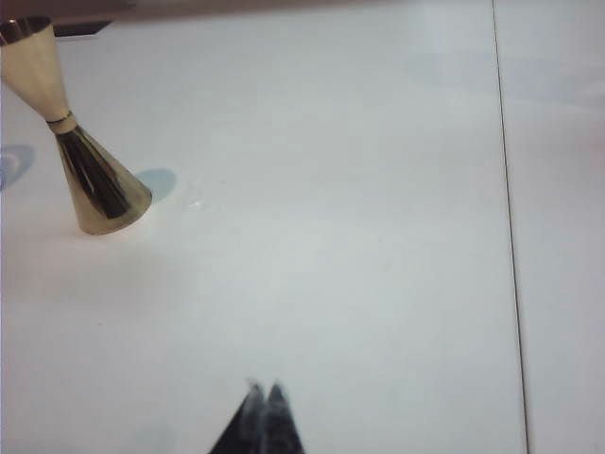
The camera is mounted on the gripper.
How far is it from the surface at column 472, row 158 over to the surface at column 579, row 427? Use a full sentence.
The distance of the surface at column 472, row 158 from the surface at column 579, row 427 is about 167 mm.
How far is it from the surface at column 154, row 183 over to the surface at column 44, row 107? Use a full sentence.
The distance of the surface at column 154, row 183 from the surface at column 44, row 107 is about 94 mm.
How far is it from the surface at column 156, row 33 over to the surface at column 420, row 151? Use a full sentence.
The distance of the surface at column 156, row 33 from the surface at column 420, row 151 is about 413 mm.
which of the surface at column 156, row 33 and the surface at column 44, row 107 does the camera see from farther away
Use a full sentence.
Looking at the surface at column 156, row 33 and the surface at column 44, row 107, the one further back is the surface at column 156, row 33.
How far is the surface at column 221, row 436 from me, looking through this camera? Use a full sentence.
The distance between the lens and the surface at column 221, row 436 is 179 mm.
